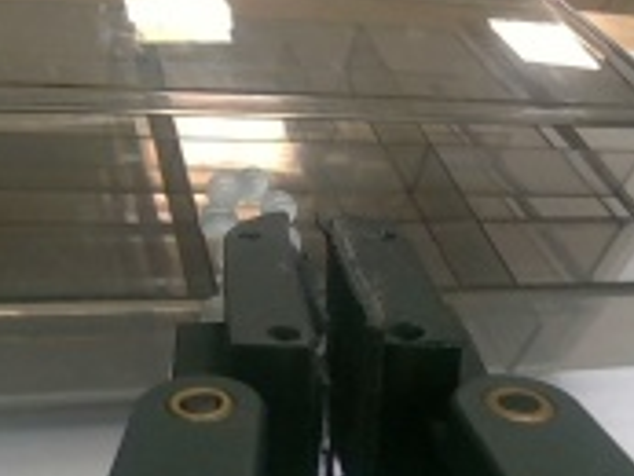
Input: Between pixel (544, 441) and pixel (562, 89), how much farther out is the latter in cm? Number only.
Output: 17
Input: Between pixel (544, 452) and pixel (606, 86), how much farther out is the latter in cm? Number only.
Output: 17
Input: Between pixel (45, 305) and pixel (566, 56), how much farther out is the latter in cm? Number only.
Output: 12
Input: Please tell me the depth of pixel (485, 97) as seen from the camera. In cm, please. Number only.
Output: 23
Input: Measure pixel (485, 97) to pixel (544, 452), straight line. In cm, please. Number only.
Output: 17
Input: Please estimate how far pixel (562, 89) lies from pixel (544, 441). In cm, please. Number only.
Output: 18
